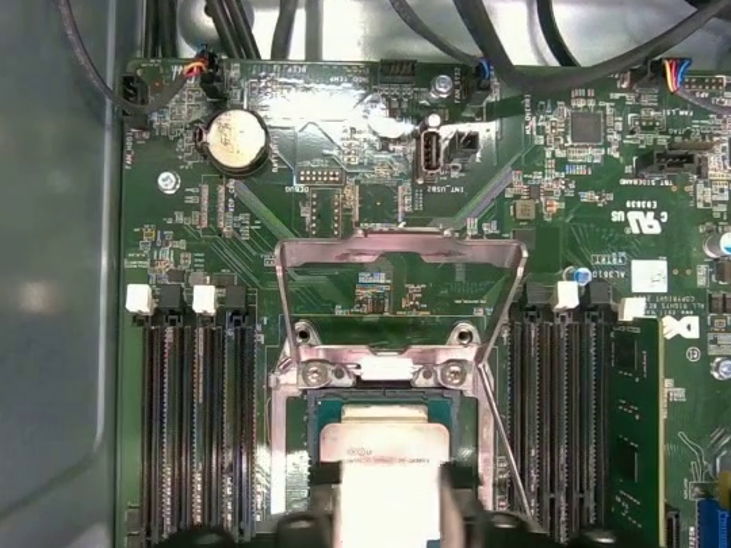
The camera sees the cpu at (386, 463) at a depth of 18 cm.
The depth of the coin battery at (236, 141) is 18 cm.
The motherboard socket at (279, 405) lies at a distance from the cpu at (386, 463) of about 4 cm.
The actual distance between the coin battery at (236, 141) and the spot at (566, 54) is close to 12 cm.
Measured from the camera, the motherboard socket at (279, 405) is 18 cm away.
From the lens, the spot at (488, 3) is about 21 cm away.
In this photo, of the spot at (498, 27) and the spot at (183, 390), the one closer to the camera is the spot at (183, 390).
